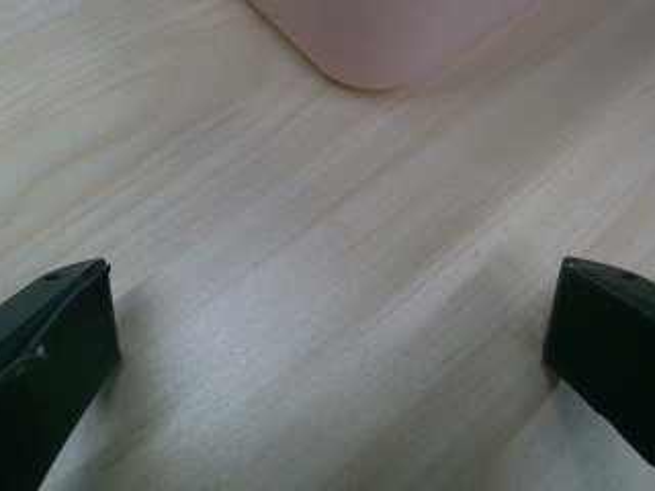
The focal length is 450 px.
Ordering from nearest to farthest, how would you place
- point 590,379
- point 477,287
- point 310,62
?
point 590,379 < point 477,287 < point 310,62

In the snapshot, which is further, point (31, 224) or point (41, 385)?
point (31, 224)

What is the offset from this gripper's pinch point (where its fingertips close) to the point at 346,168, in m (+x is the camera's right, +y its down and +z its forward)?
(0.006, -0.027, 0.000)

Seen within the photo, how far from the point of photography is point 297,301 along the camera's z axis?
100 mm

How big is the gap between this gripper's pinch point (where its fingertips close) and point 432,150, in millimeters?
43

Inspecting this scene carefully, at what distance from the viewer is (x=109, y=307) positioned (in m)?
0.079

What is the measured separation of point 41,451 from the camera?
6.1 cm

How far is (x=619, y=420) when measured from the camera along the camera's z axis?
0.250 feet

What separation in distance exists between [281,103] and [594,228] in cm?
8.5

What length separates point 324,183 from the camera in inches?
4.41

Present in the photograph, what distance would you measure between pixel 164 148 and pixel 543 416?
0.107 m

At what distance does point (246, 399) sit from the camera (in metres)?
0.091

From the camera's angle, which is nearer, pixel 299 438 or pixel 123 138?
pixel 299 438

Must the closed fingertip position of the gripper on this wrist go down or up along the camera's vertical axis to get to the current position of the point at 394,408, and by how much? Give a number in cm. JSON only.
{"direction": "down", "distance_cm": 2.6}

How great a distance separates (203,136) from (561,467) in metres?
0.110

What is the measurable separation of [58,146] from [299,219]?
6.6 centimetres

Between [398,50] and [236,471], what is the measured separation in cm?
9.9

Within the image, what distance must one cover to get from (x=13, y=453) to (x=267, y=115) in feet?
0.302

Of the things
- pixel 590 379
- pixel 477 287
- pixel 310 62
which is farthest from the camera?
pixel 310 62

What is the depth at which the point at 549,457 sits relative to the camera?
93 millimetres

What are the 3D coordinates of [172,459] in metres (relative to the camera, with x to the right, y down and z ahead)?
(-0.031, 0.043, 0.086)

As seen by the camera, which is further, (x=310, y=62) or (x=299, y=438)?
(x=310, y=62)

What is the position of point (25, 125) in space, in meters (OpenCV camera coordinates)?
(-0.080, -0.032, 0.110)

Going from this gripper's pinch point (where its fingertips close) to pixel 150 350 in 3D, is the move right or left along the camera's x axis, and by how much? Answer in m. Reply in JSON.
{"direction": "left", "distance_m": 0.037}

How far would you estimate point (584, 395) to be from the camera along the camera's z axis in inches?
3.29

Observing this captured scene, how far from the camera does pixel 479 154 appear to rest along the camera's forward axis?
0.391 ft

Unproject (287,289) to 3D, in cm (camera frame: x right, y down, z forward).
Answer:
(-0.9, 1.0, 10.1)
